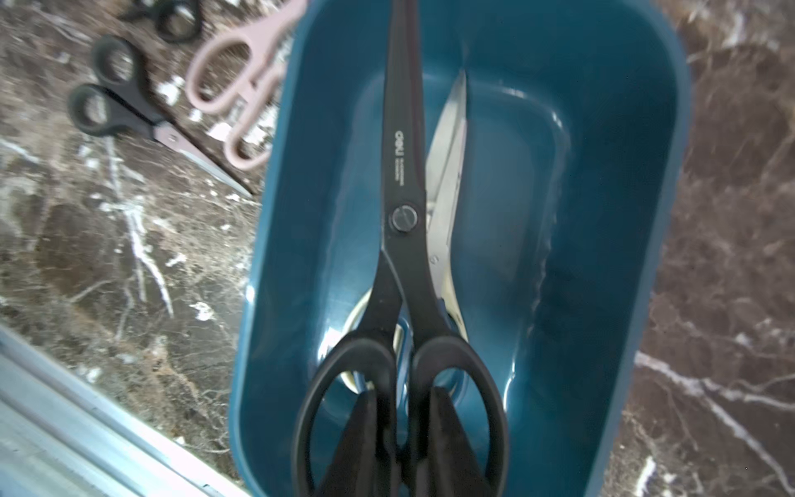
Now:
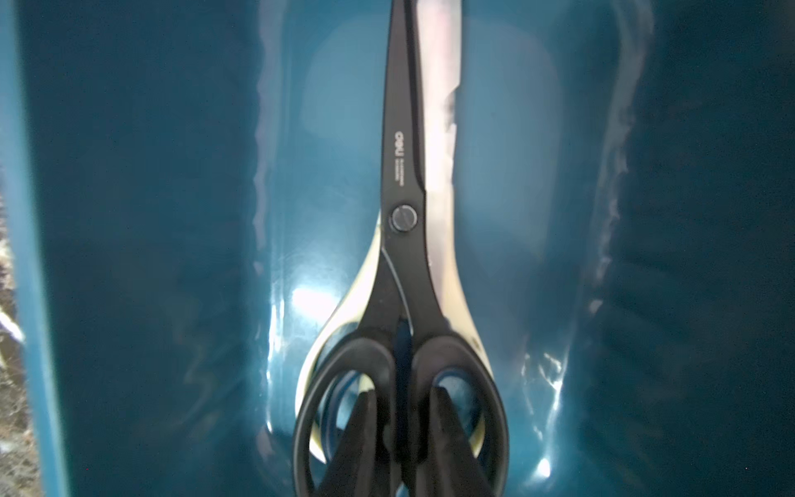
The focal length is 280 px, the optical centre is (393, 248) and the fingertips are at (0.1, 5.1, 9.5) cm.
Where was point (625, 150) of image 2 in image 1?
[556, 208]
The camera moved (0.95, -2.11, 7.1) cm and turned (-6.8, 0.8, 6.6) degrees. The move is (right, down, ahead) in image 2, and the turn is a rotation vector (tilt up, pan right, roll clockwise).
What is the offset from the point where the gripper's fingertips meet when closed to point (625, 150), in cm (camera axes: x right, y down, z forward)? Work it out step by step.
In image 1: (556, 208)
Lens distortion: small
With the camera's turn undone = (556, 208) rotated by (6.8, -0.8, -6.6) degrees = (548, 155)
Shift in x = 548 - 625 = -77 px
Pixels from centre = 548 - 393 = 155 px
Depth = (focal length * move right - pixels from centre * move ahead) / shift = (280 * 0.95 - 155 * 7.1) / (-77) = (266 - 1100.5) / (-77) = -834.5 / (-77) = 10.8 cm
Right of the camera: about 9.0 cm
Down from the camera: about -3.6 cm
Offset = (right, down, depth) - fingertips = (9.0, -3.6, 10.8) - (0.1, 5.1, 9.5) = (8.9, -8.7, 1.3) cm
Between the fingers? no
